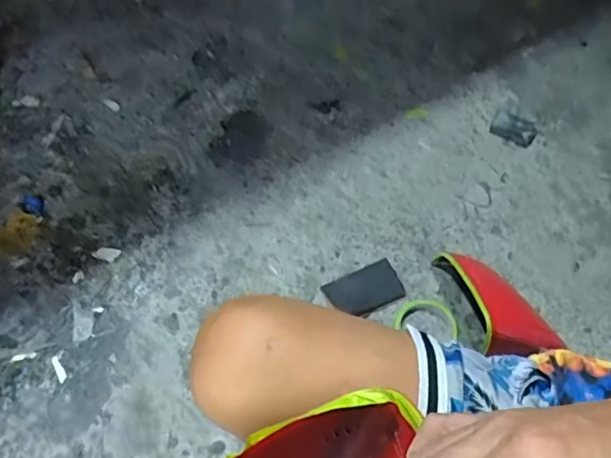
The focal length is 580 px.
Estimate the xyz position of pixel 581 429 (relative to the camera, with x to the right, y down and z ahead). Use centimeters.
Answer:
(12.0, 8.7, 25.1)

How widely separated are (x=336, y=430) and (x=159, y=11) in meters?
1.008

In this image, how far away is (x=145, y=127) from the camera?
102.6 centimetres

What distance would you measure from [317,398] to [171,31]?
936 mm

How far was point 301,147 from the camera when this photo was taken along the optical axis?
3.313 feet

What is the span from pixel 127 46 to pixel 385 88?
1.654ft

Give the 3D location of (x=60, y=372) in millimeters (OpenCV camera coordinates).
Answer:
(-348, 204, 820)

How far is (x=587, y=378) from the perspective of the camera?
18.70 inches

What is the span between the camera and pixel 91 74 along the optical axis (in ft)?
3.518

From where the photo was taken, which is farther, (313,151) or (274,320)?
(313,151)

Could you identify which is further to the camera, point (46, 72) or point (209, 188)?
point (46, 72)

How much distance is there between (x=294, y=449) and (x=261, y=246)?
544 millimetres

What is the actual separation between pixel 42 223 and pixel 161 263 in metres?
0.207

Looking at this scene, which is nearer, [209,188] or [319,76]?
[209,188]

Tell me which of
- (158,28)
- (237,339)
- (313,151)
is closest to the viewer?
(237,339)

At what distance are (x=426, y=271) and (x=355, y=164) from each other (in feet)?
0.724

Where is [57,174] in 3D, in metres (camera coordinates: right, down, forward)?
(-0.417, -0.091, 0.970)

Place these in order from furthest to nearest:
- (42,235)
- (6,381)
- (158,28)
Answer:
(158,28), (42,235), (6,381)

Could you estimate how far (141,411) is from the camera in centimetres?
80.6

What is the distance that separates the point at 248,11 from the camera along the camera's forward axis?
44.91 inches

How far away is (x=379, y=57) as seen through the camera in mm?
1100

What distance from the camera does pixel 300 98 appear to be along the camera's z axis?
1087 millimetres

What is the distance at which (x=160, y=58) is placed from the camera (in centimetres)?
110.9
